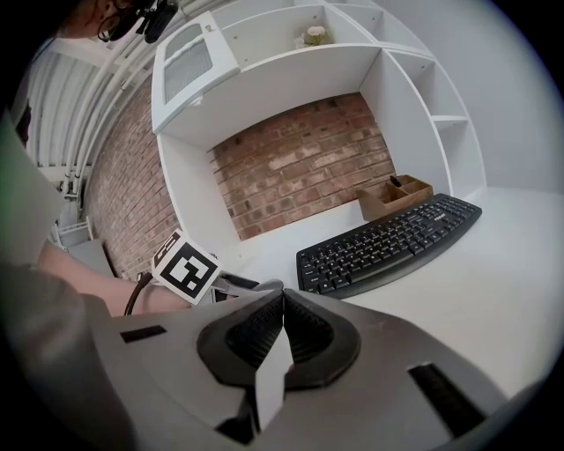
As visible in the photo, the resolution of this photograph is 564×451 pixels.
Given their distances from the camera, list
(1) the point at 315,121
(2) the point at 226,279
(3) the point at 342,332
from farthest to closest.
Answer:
(1) the point at 315,121, (2) the point at 226,279, (3) the point at 342,332

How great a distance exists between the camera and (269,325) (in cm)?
8.2

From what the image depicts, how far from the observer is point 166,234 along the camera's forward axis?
0.690m

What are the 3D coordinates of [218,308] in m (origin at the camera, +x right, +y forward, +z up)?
(-0.040, 0.069, -0.052)

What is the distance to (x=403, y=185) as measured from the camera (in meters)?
0.353

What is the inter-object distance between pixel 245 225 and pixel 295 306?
561 millimetres

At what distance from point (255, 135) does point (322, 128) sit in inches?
11.54

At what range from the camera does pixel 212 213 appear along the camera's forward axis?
17.01 inches

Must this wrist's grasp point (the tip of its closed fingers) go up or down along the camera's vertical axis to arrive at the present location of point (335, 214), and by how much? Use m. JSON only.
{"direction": "up", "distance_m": 0.090}

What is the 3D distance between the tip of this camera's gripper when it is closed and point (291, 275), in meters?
0.211

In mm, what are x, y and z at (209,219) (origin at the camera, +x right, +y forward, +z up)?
(-244, 405, 15)

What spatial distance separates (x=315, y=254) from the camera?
0.898 feet

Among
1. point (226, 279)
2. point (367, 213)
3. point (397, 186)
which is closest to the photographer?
point (226, 279)

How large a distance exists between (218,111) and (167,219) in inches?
27.55

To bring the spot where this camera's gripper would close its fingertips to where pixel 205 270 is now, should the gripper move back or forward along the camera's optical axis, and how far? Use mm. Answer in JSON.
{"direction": "forward", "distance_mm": 38}

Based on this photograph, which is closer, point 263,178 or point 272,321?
point 272,321

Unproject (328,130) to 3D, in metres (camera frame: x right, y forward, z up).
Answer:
(0.191, 0.483, 0.399)

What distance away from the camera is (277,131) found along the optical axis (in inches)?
19.99

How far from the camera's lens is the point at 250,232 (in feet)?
2.020

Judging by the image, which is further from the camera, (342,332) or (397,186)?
(397,186)

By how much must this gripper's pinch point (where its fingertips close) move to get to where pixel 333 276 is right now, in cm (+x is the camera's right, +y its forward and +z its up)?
(9.0, 9.7, -3.3)

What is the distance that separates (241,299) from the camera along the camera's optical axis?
0.274 feet

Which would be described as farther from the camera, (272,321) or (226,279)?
(226,279)

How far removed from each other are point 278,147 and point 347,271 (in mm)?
536

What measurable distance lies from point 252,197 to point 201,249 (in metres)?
0.460

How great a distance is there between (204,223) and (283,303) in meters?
0.377

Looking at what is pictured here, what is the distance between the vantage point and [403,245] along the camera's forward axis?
0.185m
